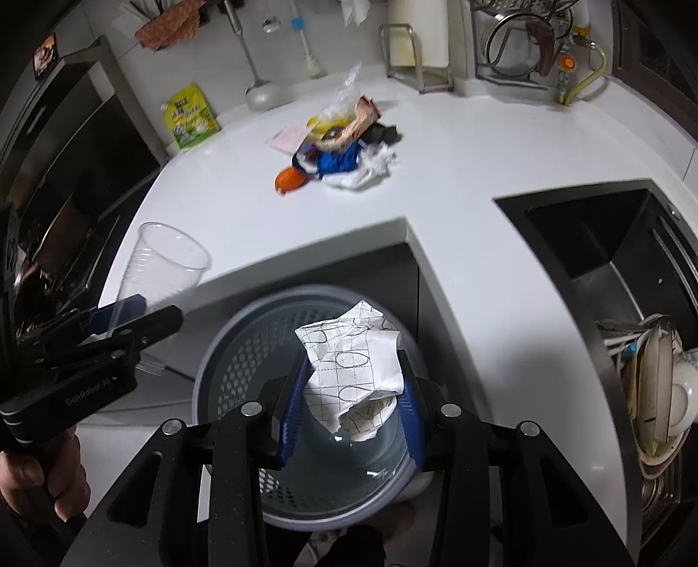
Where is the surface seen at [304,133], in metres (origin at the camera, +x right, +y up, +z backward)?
(-0.069, 0.246, -0.342)

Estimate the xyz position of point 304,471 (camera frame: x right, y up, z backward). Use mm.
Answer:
(-69, -259, -336)

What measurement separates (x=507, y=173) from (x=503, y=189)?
0.038 meters

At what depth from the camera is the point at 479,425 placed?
66 millimetres

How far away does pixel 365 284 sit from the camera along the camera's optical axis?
345mm

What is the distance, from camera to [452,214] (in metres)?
0.232

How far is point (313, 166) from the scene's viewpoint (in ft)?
0.964

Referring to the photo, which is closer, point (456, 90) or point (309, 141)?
point (309, 141)

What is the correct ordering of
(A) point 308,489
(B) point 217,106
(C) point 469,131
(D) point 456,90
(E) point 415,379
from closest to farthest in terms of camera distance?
(E) point 415,379 → (A) point 308,489 → (C) point 469,131 → (D) point 456,90 → (B) point 217,106

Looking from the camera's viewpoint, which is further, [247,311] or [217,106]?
[217,106]

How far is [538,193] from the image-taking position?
22.8 cm

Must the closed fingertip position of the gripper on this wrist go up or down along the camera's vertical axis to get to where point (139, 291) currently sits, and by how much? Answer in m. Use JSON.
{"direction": "up", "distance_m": 0.041}

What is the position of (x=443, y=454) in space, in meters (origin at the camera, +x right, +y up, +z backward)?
(0.026, -0.044, -0.063)

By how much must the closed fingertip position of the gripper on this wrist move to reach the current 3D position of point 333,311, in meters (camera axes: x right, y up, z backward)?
(-0.020, 0.021, -0.185)

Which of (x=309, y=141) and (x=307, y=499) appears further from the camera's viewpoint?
(x=309, y=141)

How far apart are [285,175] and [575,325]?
32.9 centimetres

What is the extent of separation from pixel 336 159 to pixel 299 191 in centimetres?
6.4

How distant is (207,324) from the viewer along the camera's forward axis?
13.65 inches

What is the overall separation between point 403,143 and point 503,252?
21.4 cm

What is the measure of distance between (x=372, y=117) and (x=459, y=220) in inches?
7.19

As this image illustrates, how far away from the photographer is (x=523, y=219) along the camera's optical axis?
0.213 m

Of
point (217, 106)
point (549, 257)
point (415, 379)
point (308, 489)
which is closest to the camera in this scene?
point (415, 379)

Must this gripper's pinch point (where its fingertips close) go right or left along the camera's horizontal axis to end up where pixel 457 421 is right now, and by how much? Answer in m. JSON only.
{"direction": "right", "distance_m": 0.031}

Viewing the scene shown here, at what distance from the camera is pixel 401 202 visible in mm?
253

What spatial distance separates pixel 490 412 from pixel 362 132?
32.0 centimetres

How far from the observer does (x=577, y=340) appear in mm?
148

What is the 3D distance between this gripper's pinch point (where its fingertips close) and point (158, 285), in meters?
0.135
